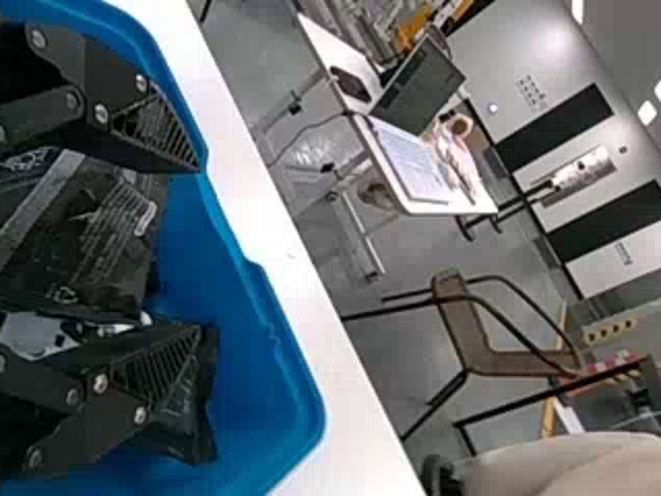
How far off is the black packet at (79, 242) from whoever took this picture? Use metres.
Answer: around 0.197 m
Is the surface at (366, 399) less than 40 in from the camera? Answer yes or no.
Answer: yes
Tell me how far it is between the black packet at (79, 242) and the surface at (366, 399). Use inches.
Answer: around 12.9 in
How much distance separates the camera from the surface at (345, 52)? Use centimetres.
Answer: around 130.4 cm
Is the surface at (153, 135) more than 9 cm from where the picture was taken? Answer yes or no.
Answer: yes
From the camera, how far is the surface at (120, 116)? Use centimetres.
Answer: around 13.4 cm
